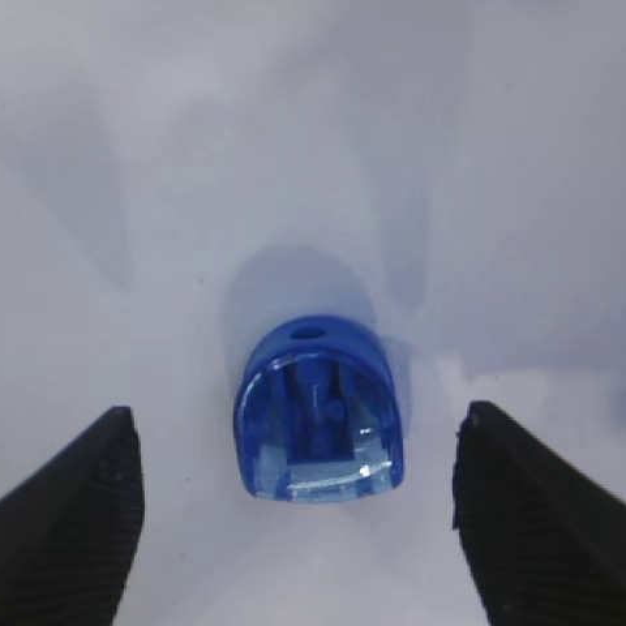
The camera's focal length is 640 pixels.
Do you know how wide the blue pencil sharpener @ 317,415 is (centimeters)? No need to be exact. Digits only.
3
